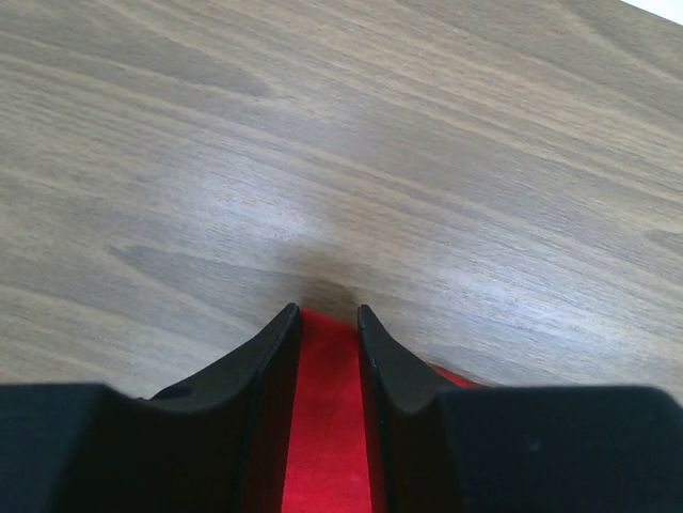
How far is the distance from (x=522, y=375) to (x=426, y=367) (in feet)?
0.284

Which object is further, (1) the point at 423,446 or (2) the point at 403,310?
(2) the point at 403,310

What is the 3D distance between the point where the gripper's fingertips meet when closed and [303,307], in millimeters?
11

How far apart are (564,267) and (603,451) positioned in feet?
0.455

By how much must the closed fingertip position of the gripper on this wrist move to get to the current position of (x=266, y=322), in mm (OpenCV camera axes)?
(-23, 4, 7)

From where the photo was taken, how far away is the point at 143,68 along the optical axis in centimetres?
14.6

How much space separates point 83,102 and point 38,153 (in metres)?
0.025

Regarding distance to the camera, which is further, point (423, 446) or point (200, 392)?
point (200, 392)

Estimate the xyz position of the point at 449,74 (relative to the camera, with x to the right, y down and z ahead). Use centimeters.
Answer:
(3.7, -6.6, 14.6)

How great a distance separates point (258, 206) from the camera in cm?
15.2

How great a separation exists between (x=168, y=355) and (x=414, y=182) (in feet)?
0.369

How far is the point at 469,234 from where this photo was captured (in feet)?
0.501

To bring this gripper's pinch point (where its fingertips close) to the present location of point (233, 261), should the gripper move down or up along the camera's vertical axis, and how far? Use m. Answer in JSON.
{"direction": "up", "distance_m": 0.019}

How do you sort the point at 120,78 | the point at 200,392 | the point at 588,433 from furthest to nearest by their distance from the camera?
the point at 120,78
the point at 200,392
the point at 588,433

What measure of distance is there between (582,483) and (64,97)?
7.16 inches

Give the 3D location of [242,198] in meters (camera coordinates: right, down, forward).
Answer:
(-0.037, -0.023, 0.151)

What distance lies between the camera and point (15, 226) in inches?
6.00

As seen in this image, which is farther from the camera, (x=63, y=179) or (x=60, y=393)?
(x=63, y=179)

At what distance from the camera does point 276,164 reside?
0.492 feet

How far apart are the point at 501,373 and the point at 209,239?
12.0 centimetres

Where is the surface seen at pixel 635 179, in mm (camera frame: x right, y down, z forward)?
(106, -30, 150)

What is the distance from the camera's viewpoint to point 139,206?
0.497ft

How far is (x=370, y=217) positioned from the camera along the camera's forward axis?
0.499ft

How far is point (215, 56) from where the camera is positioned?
0.146 m

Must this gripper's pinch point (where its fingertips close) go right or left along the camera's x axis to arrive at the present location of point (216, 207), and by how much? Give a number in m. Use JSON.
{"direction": "left", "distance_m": 0.040}

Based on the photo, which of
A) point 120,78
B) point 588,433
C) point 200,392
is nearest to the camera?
point 588,433

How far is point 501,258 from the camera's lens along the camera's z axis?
154 millimetres
